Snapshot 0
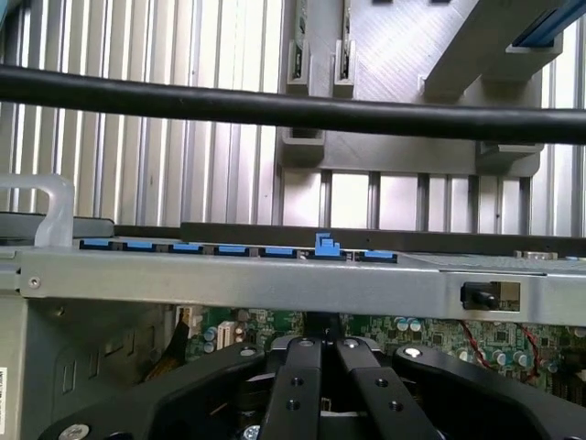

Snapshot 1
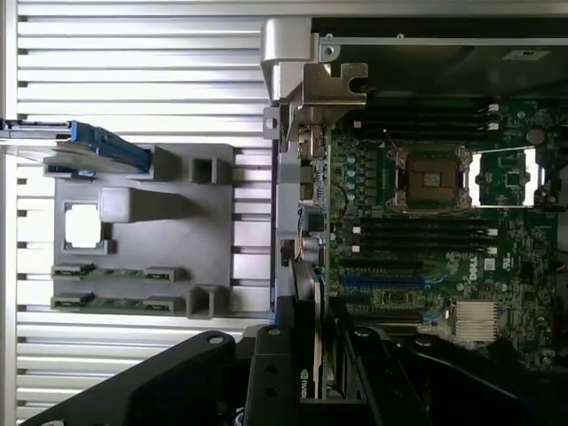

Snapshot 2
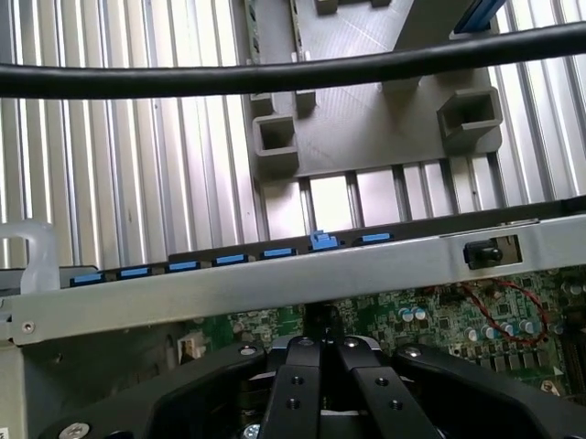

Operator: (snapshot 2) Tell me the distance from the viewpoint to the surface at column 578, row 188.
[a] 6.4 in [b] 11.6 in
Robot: b
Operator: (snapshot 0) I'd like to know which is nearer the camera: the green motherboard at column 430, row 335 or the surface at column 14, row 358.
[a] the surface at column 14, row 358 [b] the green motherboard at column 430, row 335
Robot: a
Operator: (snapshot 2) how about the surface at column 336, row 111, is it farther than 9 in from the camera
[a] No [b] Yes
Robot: b
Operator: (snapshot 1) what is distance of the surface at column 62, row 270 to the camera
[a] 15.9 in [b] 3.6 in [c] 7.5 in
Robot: a
